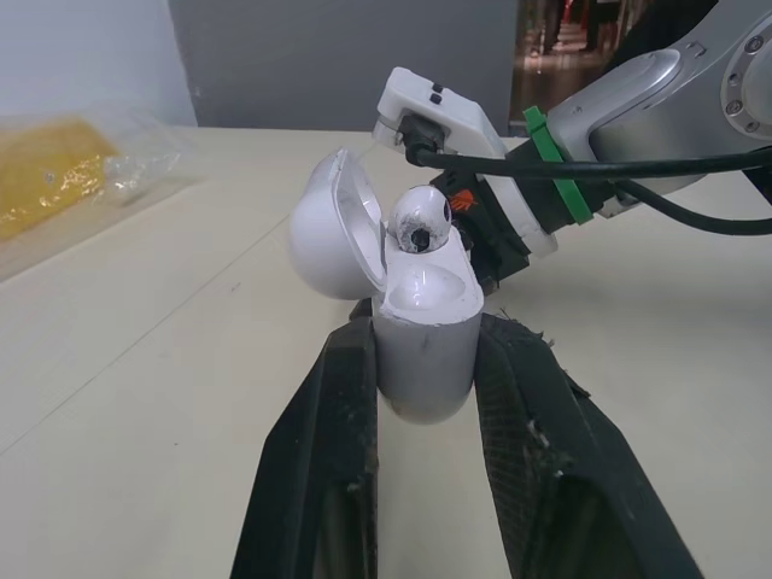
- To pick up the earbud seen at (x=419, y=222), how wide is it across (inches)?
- 0.5 in
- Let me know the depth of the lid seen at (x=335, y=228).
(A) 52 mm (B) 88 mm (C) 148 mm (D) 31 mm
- B
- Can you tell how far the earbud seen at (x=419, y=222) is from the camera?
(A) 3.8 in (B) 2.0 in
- A
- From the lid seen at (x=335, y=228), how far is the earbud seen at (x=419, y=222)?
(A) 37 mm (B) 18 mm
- B
